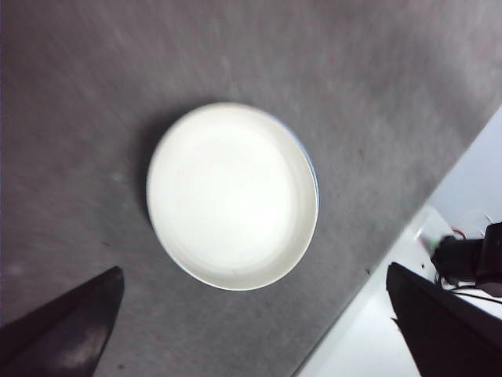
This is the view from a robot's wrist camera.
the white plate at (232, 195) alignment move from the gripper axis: left 3.0 cm / down 8.1 cm
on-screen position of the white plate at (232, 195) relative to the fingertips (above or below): above
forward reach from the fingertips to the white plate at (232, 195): 27.9 cm
